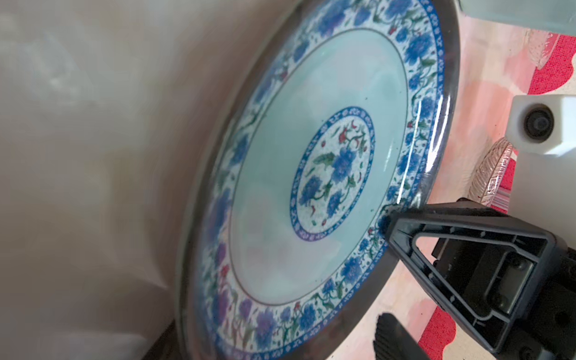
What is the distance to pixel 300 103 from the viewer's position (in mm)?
91

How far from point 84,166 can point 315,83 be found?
0.062 m

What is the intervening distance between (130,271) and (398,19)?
0.110m

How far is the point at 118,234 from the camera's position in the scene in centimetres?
7.2

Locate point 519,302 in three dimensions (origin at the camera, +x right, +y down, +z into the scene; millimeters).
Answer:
(119, 58, 166)

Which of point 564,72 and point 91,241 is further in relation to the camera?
point 564,72

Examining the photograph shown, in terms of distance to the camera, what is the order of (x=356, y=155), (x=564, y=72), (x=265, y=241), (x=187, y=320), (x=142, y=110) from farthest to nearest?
(x=564, y=72), (x=356, y=155), (x=265, y=241), (x=187, y=320), (x=142, y=110)

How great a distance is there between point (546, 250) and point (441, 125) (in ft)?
0.254

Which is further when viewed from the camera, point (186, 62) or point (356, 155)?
point (356, 155)

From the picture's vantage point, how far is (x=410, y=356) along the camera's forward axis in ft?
0.255

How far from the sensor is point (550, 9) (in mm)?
126

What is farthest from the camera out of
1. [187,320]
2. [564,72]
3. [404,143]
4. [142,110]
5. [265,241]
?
[564,72]

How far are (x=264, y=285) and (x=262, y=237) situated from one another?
0.069ft

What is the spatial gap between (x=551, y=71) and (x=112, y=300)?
69.1 centimetres

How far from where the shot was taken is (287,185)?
0.341 feet

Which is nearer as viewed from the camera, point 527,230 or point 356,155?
point 356,155

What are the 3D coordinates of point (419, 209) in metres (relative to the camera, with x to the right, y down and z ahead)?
(0.076, 0.015, 0.181)

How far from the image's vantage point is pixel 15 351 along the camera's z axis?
0.216 ft

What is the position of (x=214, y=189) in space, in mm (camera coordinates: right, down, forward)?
(-18, 2, 78)

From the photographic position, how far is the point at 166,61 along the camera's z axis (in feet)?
0.205

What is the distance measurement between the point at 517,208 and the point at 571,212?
0.030 m

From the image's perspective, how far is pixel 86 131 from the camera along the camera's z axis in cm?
5.8

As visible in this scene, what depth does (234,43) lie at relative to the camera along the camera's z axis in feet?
0.236
